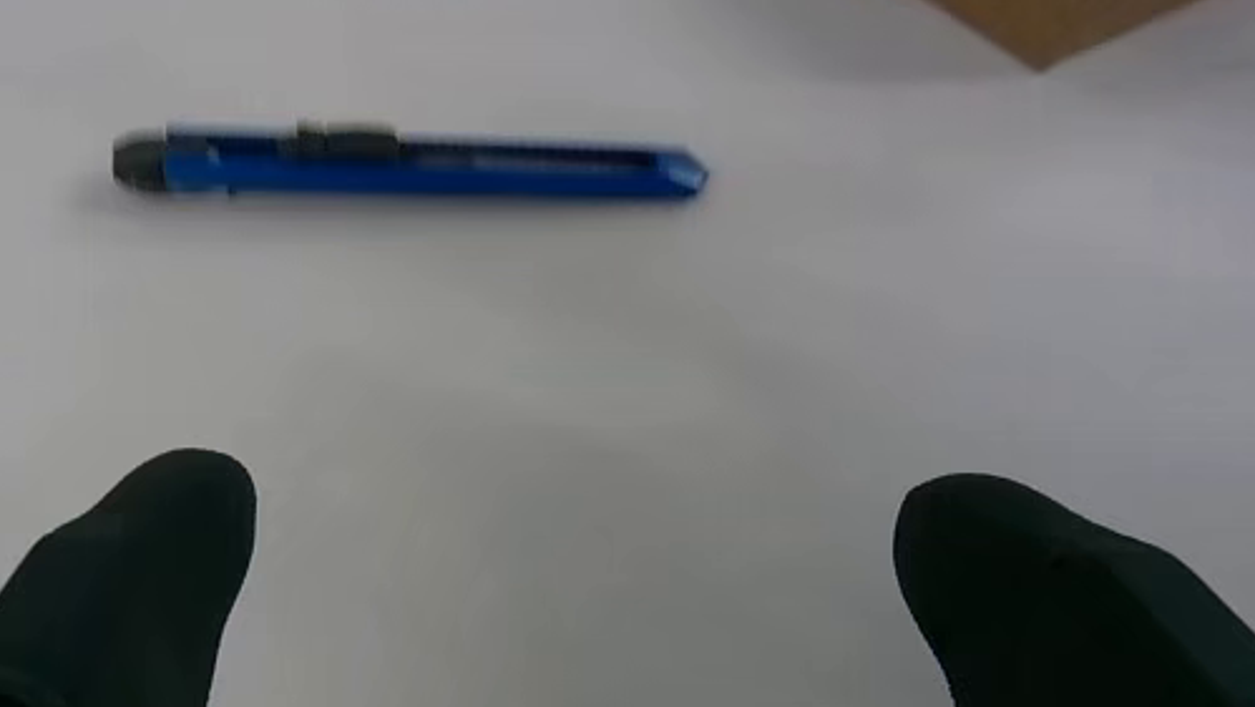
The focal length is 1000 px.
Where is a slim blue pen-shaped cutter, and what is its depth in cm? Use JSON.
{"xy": [192, 157], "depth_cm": 19.6}
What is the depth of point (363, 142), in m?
0.198
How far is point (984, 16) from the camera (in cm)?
26.3
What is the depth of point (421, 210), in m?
0.201
